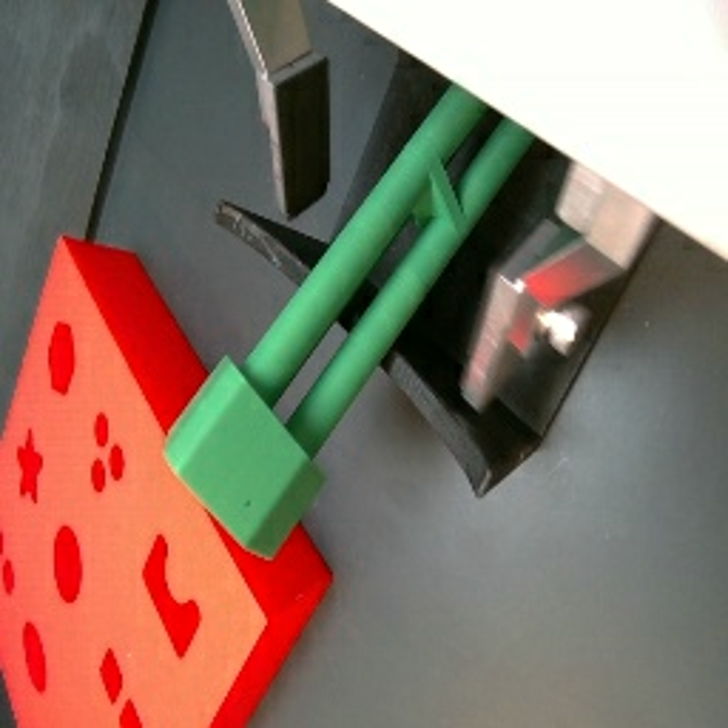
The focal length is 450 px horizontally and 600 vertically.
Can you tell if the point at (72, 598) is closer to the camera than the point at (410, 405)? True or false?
false
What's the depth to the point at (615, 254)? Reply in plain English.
Measured from the camera, the point at (615, 254) is 3.7 inches away.
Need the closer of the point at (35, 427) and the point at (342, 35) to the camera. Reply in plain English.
Between the point at (35, 427) and the point at (342, 35), the one closer to the camera is the point at (342, 35).
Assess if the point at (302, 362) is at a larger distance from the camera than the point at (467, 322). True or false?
false
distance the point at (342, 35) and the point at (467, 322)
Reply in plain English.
The point at (342, 35) and the point at (467, 322) sit about 5.2 inches from each other.
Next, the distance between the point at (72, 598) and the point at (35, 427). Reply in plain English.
distance from the point at (72, 598) to the point at (35, 427) is roughly 3.5 inches
